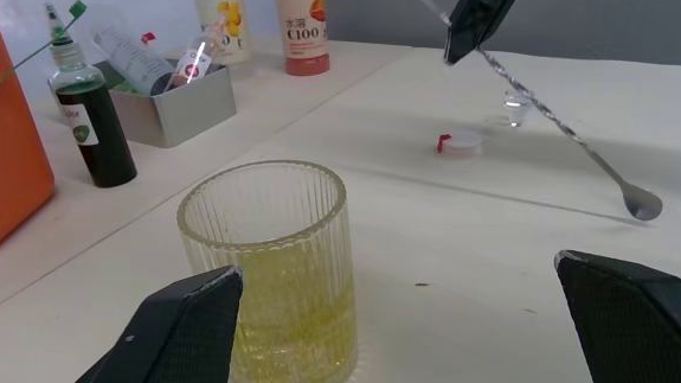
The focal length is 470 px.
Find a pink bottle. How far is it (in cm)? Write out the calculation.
Location: (301, 6)
Edges: (279, 13), (325, 7)
Size in the image = √((325 - 279)² + (13 - 7)²) = 46 px
True size ≈ 6.1 cm
Depth = focal length × true size / size in the image = 470 × 6.1 / 46 = 62.3 cm
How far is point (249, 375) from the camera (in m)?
0.211
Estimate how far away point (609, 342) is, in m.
0.082
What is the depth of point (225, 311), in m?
0.088
